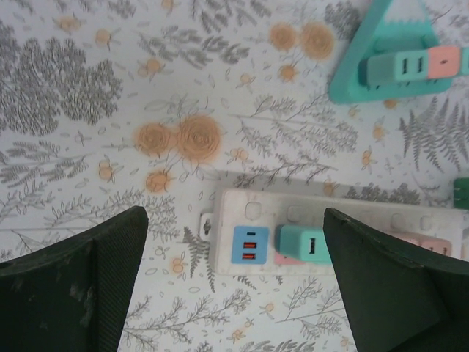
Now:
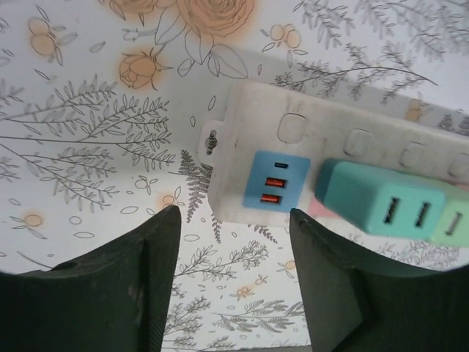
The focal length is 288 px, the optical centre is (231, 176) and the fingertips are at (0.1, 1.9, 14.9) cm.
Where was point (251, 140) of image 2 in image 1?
[231, 220]
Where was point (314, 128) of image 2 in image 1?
[266, 208]
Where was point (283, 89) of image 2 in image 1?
[244, 189]
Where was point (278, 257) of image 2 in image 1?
[258, 301]
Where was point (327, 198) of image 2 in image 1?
[281, 248]
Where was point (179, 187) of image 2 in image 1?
[183, 252]
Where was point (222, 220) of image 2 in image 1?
[215, 274]
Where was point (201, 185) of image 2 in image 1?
[198, 249]
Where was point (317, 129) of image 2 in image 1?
[268, 209]
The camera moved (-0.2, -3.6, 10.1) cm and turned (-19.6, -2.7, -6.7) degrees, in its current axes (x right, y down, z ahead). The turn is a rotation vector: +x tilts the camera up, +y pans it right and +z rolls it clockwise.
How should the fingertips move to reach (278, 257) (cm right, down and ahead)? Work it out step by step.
Same point in image 1: (258, 301)
Lens distortion: small
Corrected for the turn = (258, 301) rotated by (19.6, 2.7, 6.7) degrees = (261, 199)
Parallax in y = 199 - 257 = -58 px
Pixels from centre = 199 - 176 = 23 px
Depth = (focal length * move down - pixels from centre * move ahead) / parallax = (288 * (-3.6) - 23 * 10.1) / (-58) = (-1036.8 - 232.3) / (-58) = -1269.1 / (-58) = 21.9 cm
Right of the camera = (x - centre x) * depth / focal length = (278 - 231) * 21.9 / 288 = 3.6 cm
Down from the camera = (y - centre y) * depth / focal length = (257 - 176) * 21.9 / 288 = 6.2 cm
From the fingertips = (right, down, depth) - fingertips = (3.6, 6.2, 21.9) - (0.1, 1.9, 14.9) = (3.5, 4.3, 7.0) cm
Would the fingertips close on that exact spot? no
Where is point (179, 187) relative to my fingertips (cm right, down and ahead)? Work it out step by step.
Same point in image 1: (183, 252)
Lens distortion: small
Corrected for the turn = (183, 252) rotated by (19.6, 2.7, 6.7) degrees = (195, 147)
Parallax in y = 147 - 187 = -40 px
Pixels from centre = 147 - 176 = -29 px
Depth = (focal length * move down - pixels from centre * move ahead) / parallax = (288 * (-3.6) - (-29) * 10.1) / (-40) = (-1036.8 - (-292.9)) / (-40) = -743.9 / (-40) = 18.6 cm
Right of the camera = (x - centre x) * depth / focal length = (179 - 231) * 18.6 / 288 = -3.4 cm
Down from the camera = (y - centre y) * depth / focal length = (187 - 176) * 18.6 / 288 = 0.7 cm
From the fingertips = (right, down, depth) - fingertips = (-3.4, 0.7, 18.6) - (0.1, 1.9, 14.9) = (-3.5, -1.2, 3.7) cm
Would the fingertips close on that exact spot? no
